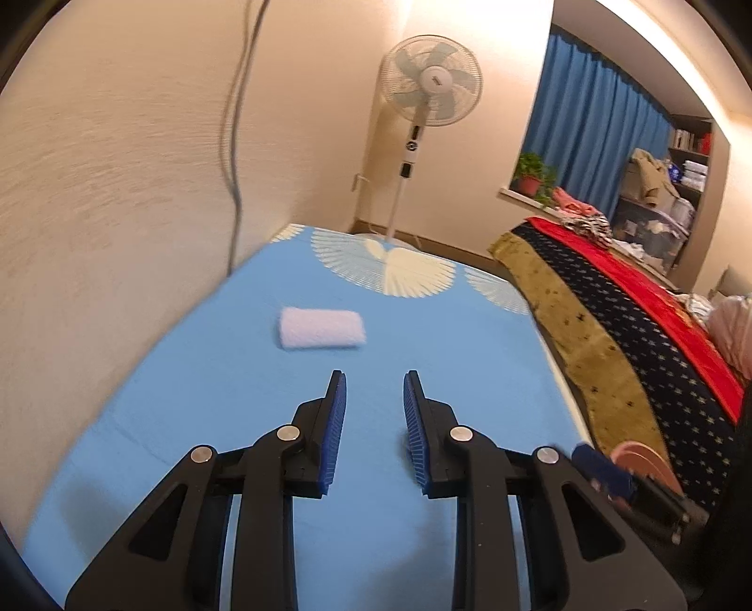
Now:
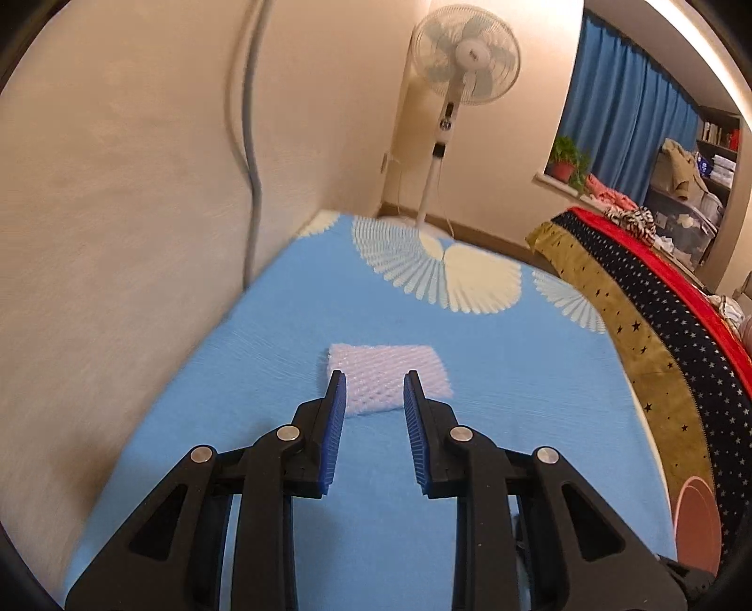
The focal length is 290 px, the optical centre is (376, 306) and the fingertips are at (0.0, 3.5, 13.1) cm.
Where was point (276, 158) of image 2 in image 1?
[255, 181]
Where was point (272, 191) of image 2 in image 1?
[251, 205]
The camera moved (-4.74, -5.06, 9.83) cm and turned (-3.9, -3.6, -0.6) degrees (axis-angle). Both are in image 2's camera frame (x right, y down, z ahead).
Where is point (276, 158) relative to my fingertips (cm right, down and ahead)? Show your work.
In image 1: (255, 181)
Lens distortion: too large to triangulate
Depth by eye ≈ 24.2 cm
Right of the camera ≈ -9.6 cm
Down from the camera ≈ -14.3 cm
From the fingertips = (right, down, depth) − fingertips = (-9.6, -14.3, 24.2) − (0.0, 3.5, 13.1) = (-9.6, -17.8, 11.1) cm
Would closing now pinch that exact spot? no
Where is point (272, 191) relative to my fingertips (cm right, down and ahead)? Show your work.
In image 1: (251, 205)
Lens distortion: too large to triangulate
Depth by eye ≈ 26.1 cm
Right of the camera ≈ -10.4 cm
Down from the camera ≈ -11.5 cm
From the fingertips = (right, down, depth) − fingertips = (-10.4, -11.5, 26.1) − (0.0, 3.5, 13.1) = (-10.4, -15.0, 13.0) cm
Would closing now pinch that exact spot? no
